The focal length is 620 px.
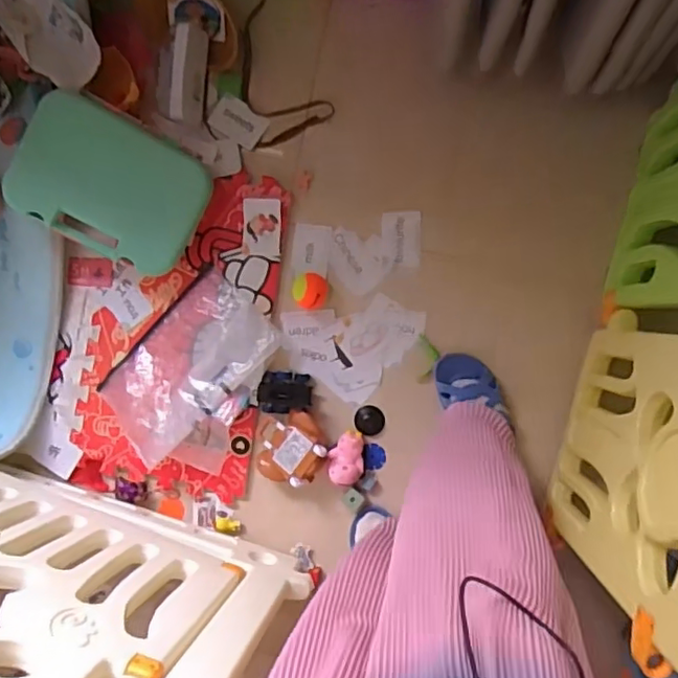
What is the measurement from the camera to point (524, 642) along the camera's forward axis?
2.044 ft

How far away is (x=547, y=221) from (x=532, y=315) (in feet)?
0.563

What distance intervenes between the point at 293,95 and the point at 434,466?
715mm

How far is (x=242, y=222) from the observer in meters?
1.158

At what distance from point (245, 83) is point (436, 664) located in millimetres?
1006

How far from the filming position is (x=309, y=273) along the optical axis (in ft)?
3.651

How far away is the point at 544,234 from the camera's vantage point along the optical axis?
112.1cm

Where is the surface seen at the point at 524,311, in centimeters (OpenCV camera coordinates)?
(34.2, -5.1, 114.6)

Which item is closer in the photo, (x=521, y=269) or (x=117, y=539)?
(x=117, y=539)

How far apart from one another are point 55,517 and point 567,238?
1003mm

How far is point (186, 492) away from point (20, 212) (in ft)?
1.928

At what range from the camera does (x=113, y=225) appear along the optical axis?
1102 mm

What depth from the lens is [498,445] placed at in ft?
3.299

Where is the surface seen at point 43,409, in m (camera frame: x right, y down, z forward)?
(-0.579, 0.138, 1.217)

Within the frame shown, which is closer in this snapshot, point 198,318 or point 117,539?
point 117,539

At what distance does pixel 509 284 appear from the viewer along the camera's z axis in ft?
3.752

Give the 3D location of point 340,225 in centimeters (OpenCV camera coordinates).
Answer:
(0.3, -20.7, 113.5)

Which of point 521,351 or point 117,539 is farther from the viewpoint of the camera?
point 521,351

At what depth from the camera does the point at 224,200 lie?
1.152 metres

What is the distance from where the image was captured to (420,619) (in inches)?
27.64

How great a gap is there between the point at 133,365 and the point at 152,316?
0.100m
